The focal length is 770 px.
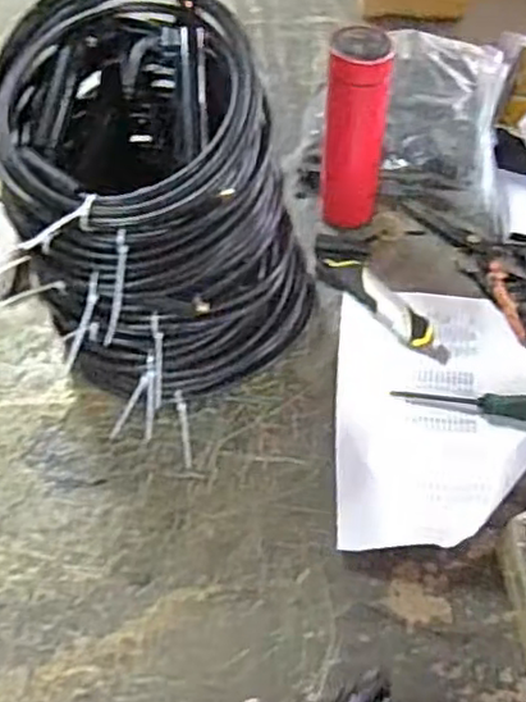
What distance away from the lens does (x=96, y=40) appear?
0.672 metres

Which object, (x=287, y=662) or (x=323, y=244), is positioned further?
(x=323, y=244)

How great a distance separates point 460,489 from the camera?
67.4 centimetres

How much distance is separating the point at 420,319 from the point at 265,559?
0.936 ft

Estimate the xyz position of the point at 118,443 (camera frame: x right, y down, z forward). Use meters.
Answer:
(-0.132, 0.084, 0.744)

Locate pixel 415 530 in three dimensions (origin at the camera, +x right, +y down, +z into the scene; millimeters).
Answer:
(130, 151, 659)

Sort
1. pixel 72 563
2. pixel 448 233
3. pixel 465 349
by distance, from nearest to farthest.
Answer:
pixel 72 563 → pixel 465 349 → pixel 448 233

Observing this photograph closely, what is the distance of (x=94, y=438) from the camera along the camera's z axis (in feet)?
2.467

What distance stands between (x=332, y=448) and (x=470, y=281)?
0.878ft

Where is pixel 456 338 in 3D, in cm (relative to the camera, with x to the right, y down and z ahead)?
(20.4, -1.3, 79.9)

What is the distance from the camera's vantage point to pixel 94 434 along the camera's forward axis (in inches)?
29.67

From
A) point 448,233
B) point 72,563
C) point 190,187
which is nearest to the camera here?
point 190,187

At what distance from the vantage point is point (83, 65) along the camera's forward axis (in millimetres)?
670

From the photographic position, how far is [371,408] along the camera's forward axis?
2.481 ft

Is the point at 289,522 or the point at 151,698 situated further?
the point at 289,522

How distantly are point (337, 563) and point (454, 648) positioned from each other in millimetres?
116

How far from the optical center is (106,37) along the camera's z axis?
674mm

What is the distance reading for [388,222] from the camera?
886 mm

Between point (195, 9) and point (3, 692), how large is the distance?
574 millimetres

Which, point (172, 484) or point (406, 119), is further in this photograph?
point (406, 119)

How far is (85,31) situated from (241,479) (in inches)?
16.57

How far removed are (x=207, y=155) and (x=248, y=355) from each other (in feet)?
0.764

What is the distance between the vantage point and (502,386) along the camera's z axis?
0.751 meters
